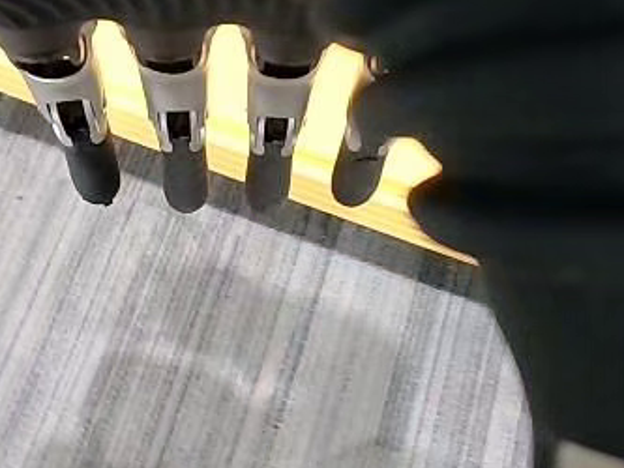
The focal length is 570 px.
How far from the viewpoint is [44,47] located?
0.097 m

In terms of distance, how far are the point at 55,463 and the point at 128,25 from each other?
0.504m

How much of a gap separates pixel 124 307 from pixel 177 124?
0.434m

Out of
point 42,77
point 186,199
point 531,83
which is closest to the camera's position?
point 531,83

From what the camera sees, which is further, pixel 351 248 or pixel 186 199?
pixel 351 248

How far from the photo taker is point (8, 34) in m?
0.094

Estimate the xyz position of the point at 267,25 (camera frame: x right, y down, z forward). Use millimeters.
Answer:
(-8, -33, 94)

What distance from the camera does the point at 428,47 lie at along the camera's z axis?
59mm

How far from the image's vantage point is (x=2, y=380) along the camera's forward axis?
49.5cm

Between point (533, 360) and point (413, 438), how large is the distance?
530 mm

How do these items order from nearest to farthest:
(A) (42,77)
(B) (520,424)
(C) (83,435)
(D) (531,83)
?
(D) (531,83), (A) (42,77), (C) (83,435), (B) (520,424)

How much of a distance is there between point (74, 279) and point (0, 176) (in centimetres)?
14.2

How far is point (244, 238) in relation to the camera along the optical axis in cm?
59.3

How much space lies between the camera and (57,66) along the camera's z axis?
109 mm

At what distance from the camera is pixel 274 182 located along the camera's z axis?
18.1 centimetres

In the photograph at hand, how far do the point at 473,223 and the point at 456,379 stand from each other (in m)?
0.557

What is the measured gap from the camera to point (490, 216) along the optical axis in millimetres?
61

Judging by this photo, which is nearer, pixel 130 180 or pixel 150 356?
pixel 150 356

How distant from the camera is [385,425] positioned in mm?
553

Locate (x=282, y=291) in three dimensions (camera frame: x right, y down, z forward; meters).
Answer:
(-0.031, 0.059, 0.581)

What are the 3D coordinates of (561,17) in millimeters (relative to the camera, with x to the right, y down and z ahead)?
(19, -17, 50)

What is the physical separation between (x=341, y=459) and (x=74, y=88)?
1.601 feet

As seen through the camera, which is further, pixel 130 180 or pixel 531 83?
pixel 130 180
